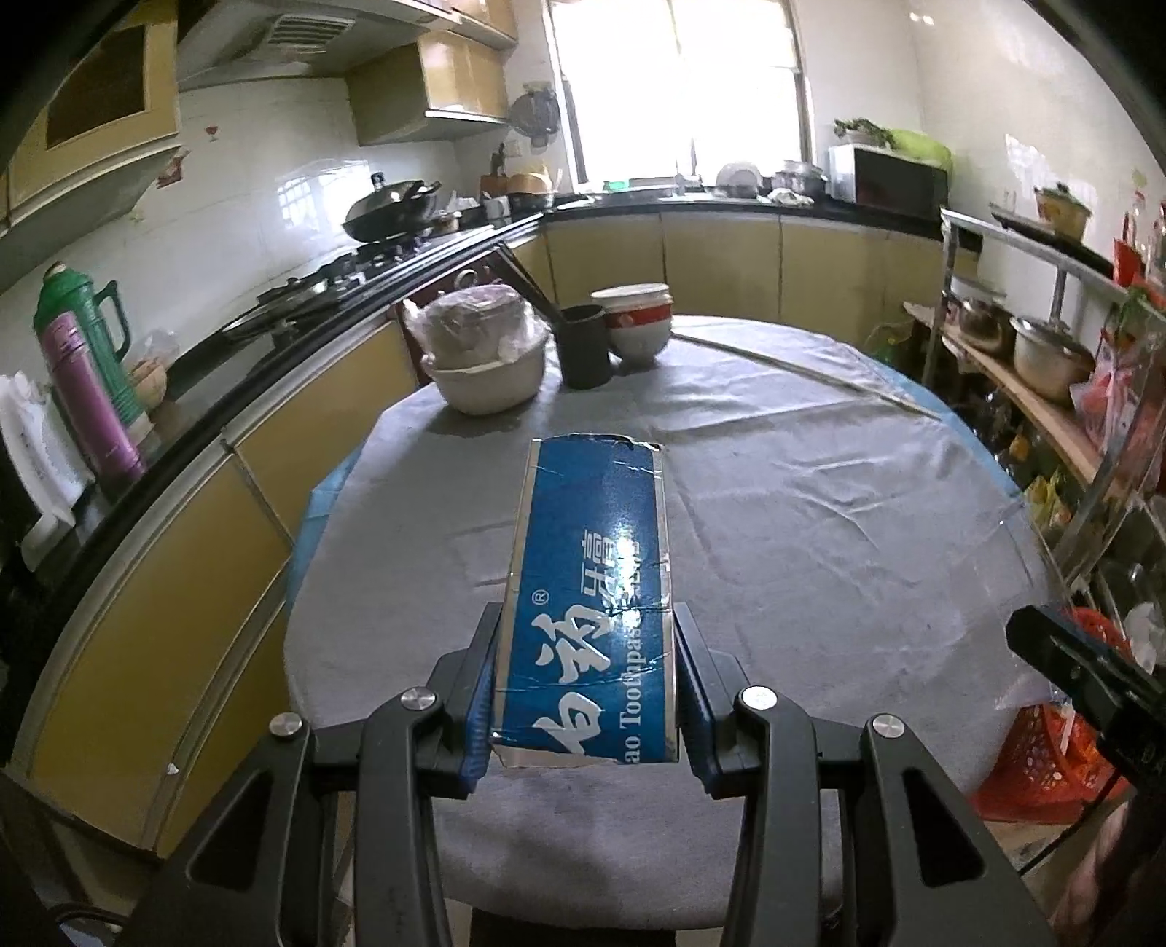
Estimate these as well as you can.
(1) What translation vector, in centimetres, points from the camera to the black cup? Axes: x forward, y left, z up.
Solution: [57.8, -0.2, 20.6]
